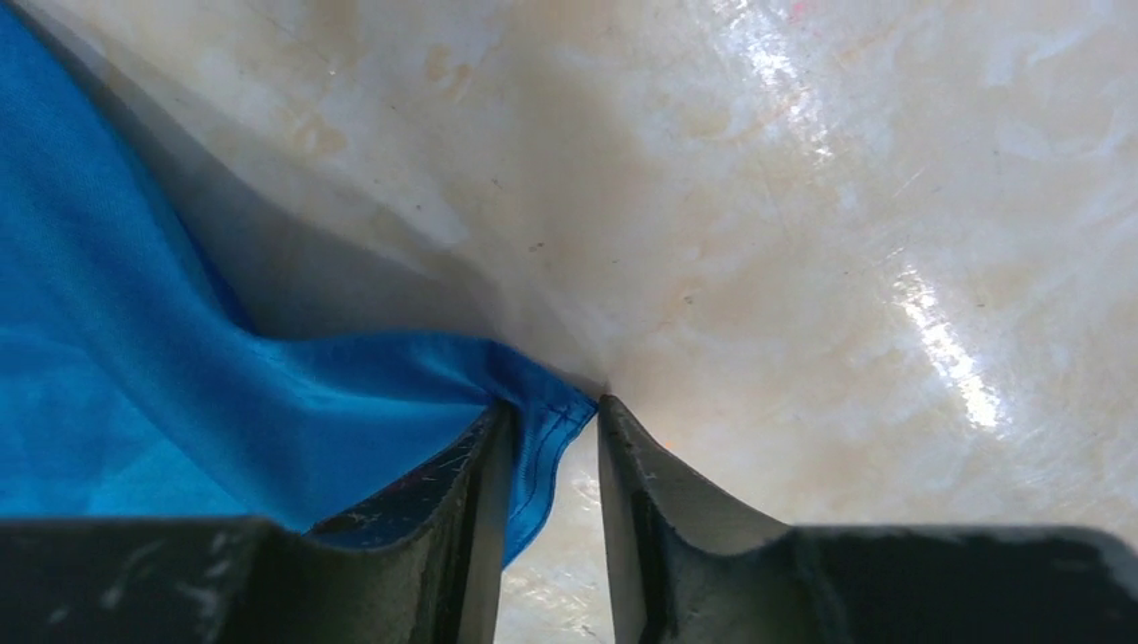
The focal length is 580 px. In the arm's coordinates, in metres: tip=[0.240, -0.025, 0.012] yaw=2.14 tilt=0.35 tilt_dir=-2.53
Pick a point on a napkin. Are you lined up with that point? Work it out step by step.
Napkin: pixel (161, 389)
Where the gripper would land: (553, 405)
Offset right in the picture ~ -0.096 m
Offset up in the picture ~ 0.007 m
Picture right, in the arm's axes = (cos(yaw), sin(yaw)) = (cos(2.14), sin(2.14)) = (-0.539, 0.842)
Picture up, in the arm's axes = (-sin(yaw), cos(yaw)) = (-0.842, -0.539)
Move = offset right * picture right + offset up * picture up = -0.096 * (-0.539, 0.842) + 0.007 * (-0.842, -0.539) = (0.046, -0.085) m
Goal = tip + move = (0.240, -0.025) + (0.046, -0.085) = (0.286, -0.110) m
Length of the move = sqrt(0.046**2 + (-0.085)**2) = 0.097 m
Lined up (within 0.02 m)? 0.097 >= 0.02, so no
